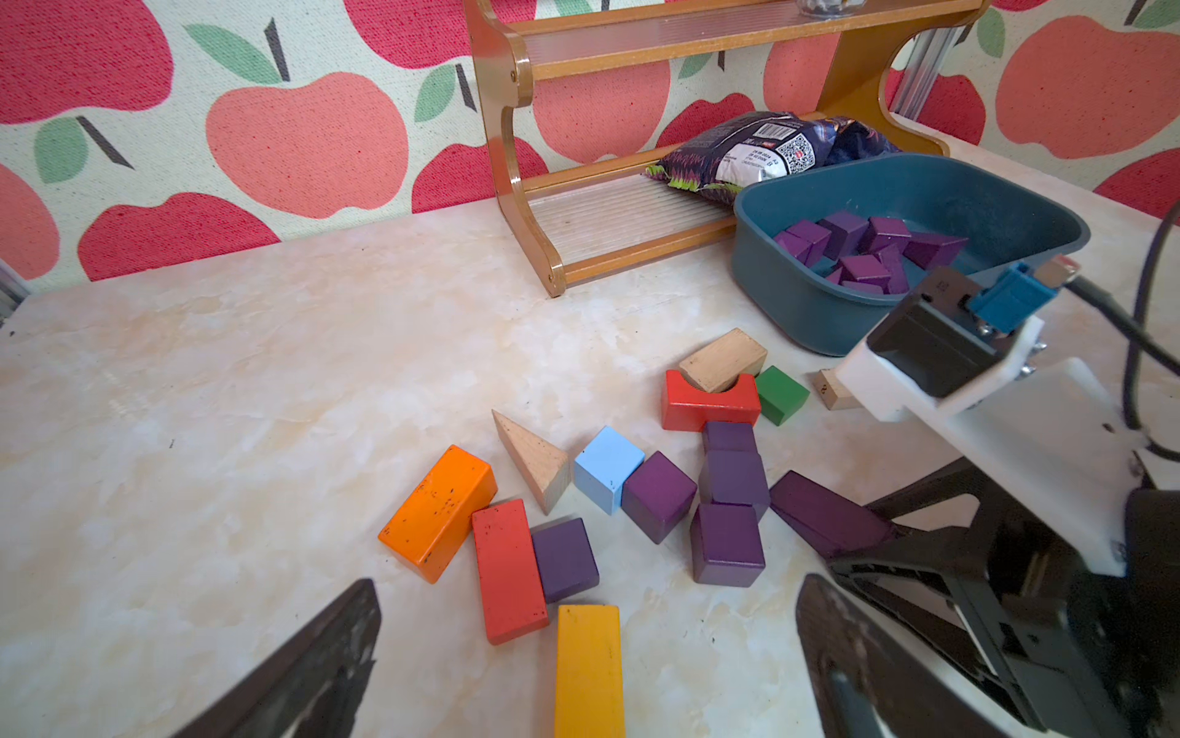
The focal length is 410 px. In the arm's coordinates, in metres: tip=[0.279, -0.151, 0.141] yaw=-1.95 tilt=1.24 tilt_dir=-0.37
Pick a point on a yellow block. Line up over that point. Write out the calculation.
Yellow block: at (587, 671)
Spot straight below the gripper: (589, 684)
Gap right in the picture ~ -0.001 m
Gap up in the picture ~ 0.005 m
Picture right, in the arm's axes = (cos(yaw), sin(yaw)) = (cos(-1.95), sin(-1.95)) = (-0.370, -0.929)
Picture up, in the arm's axes = (-sin(yaw), cos(yaw)) = (0.929, -0.370)
Move = gap right * picture right + gap up * picture up = -0.001 * (-0.370, -0.929) + 0.005 * (0.929, -0.370) = (0.005, -0.001) m
Goal = tip + move = (0.279, -0.151) + (0.005, -0.001) = (0.284, -0.152) m
Length of the move = sqrt(0.005**2 + (-0.001)**2) = 0.005 m
Lined up already (within 0.02 m)? 0.005 < 0.02, so yes
